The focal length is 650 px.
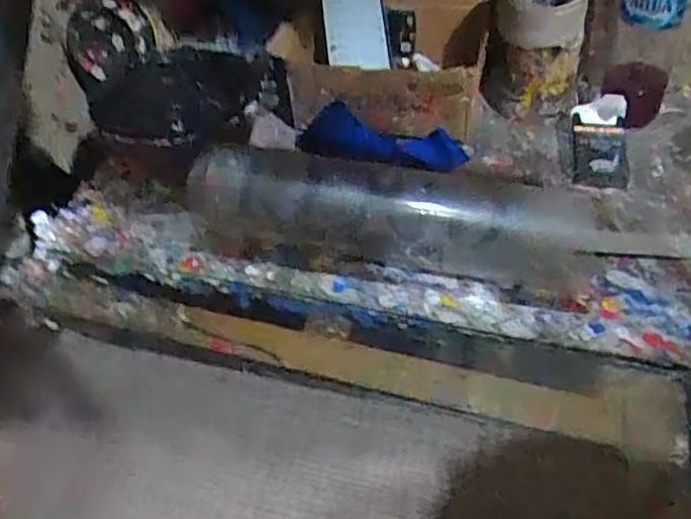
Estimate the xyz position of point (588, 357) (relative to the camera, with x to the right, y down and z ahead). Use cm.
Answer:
(19.5, 7.9, 51.6)

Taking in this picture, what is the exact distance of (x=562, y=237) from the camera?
1.853 feet

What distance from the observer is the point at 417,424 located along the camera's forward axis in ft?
1.561

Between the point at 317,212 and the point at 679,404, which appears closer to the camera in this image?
the point at 679,404

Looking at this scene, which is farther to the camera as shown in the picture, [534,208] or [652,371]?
[534,208]

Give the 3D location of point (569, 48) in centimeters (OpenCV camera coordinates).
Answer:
(23.4, -22.0, 65.8)

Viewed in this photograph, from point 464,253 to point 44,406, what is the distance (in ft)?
1.160

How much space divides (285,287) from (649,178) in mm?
378

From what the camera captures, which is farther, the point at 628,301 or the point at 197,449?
the point at 628,301

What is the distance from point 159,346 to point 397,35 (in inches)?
17.70

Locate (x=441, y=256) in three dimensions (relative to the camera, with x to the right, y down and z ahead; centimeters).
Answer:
(8.2, -0.2, 54.8)

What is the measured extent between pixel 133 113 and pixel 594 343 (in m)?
0.546

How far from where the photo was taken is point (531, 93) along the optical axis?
696 millimetres

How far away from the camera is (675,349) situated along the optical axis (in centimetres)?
50.6

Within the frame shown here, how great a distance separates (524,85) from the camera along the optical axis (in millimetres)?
696

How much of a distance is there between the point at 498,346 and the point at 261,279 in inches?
8.55

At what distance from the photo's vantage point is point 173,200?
66.3 centimetres

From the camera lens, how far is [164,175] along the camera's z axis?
27.71 inches

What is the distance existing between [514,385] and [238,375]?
21.6cm

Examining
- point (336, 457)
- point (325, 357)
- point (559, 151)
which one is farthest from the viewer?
point (559, 151)

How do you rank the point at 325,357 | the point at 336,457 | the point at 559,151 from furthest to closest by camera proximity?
the point at 559,151
the point at 325,357
the point at 336,457

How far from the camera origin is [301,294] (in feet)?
1.897

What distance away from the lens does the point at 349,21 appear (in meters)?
0.716
